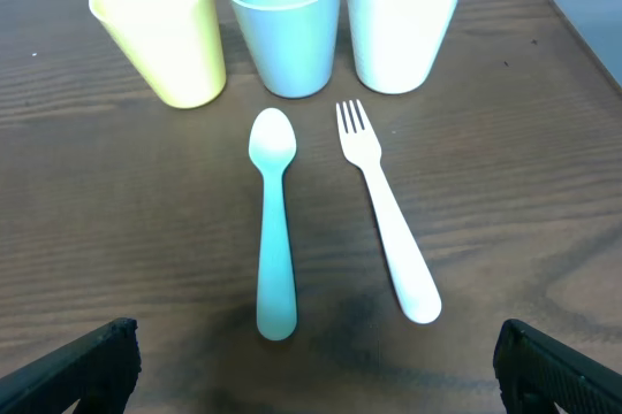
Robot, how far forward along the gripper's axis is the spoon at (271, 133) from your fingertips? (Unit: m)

Around 0.191 metres forward.

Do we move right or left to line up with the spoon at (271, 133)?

From what I can see, left.

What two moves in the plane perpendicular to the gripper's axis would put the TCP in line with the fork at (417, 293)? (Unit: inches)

Aligning the claw with the fork at (417, 293) in the gripper frame takes 2.3 inches right and 2.4 inches down.

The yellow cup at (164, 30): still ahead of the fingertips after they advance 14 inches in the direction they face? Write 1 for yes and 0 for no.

0

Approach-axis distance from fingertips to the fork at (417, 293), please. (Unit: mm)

92 millimetres from the fingertips.

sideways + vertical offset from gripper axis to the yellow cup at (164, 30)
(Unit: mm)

The gripper should go 90 millimetres left and 70 millimetres up.

